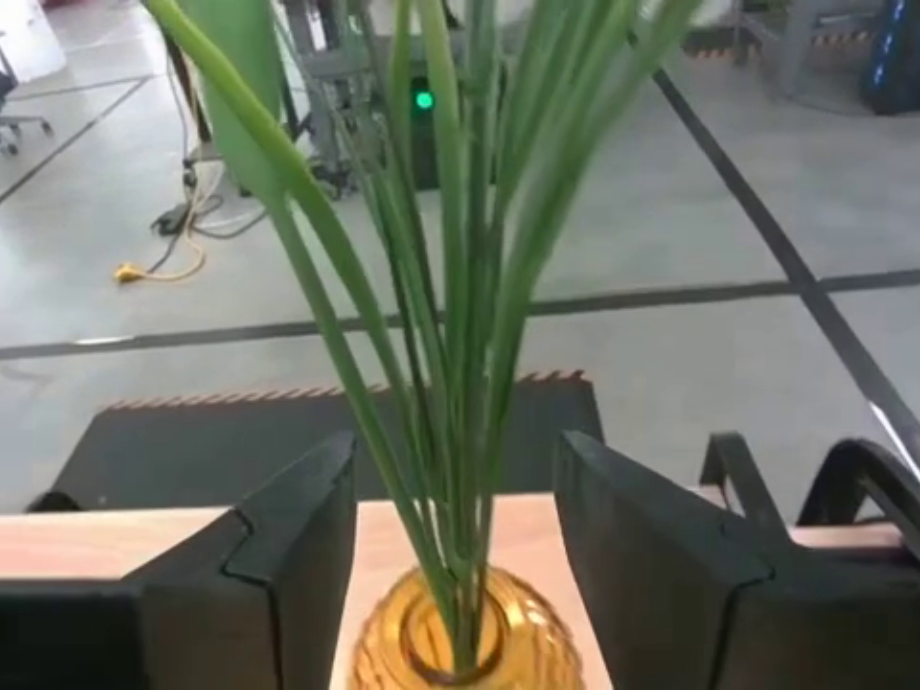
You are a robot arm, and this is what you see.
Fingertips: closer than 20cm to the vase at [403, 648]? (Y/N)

Y

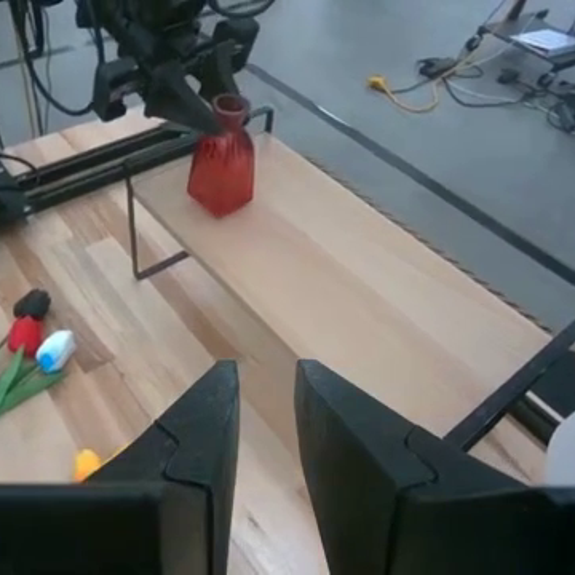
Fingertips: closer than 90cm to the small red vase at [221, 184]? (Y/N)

Y

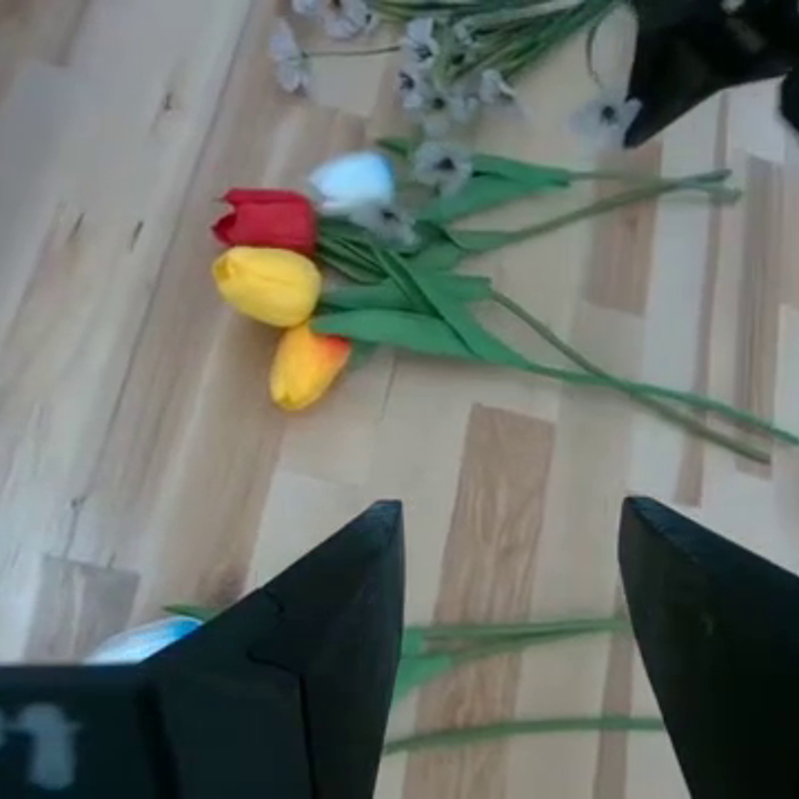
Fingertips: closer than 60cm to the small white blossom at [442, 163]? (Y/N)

Y

